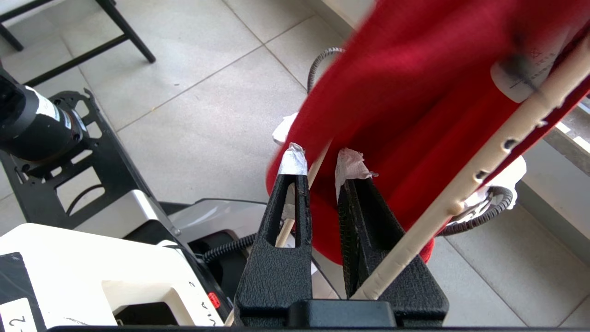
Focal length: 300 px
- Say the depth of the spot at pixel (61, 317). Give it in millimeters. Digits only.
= 160
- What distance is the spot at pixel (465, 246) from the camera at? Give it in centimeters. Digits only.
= 80.6
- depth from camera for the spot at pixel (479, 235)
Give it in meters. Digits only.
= 0.816
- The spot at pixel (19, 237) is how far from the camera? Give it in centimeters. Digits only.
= 17.0
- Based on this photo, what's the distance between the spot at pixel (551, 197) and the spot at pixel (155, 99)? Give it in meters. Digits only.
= 1.252
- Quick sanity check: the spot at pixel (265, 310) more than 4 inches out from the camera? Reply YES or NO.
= NO.
